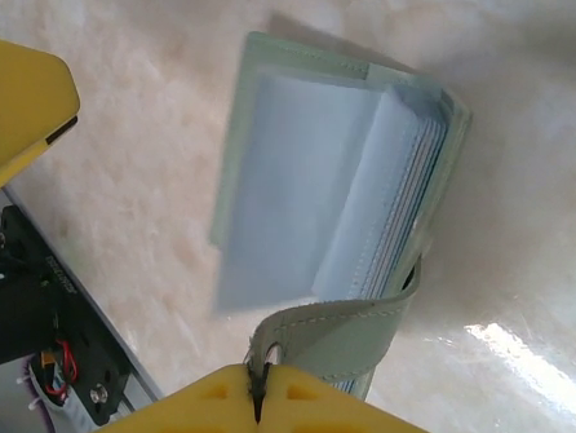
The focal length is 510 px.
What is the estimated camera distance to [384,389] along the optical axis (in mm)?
217

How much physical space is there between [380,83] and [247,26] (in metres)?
0.076

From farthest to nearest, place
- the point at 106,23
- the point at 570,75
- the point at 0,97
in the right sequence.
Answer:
the point at 106,23, the point at 570,75, the point at 0,97

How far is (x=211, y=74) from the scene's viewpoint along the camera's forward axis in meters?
0.253

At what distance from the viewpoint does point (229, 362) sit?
0.911 feet

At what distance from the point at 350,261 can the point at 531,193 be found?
0.066 meters

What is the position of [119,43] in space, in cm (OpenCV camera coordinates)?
(-10.2, -10.5, 29.9)

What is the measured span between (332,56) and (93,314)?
10.37 inches

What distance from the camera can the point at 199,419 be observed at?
7.1cm

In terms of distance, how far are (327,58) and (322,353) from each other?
0.436 ft

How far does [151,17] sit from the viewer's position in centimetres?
27.6

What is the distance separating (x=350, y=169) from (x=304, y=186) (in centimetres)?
2.7

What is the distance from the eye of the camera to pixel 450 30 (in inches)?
6.93

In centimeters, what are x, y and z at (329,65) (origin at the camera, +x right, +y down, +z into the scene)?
(1.7, -6.2, 20.8)

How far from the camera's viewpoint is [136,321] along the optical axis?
0.332 meters

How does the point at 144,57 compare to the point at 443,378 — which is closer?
the point at 443,378

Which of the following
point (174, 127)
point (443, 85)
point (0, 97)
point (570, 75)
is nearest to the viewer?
point (0, 97)

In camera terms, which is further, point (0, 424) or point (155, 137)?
point (0, 424)

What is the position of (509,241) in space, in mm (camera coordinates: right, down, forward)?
(74, 8, 175)

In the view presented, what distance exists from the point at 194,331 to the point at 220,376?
0.217 meters

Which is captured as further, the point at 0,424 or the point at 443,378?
the point at 0,424

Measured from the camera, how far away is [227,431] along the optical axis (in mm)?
69

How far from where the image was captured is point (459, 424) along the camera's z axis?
198mm
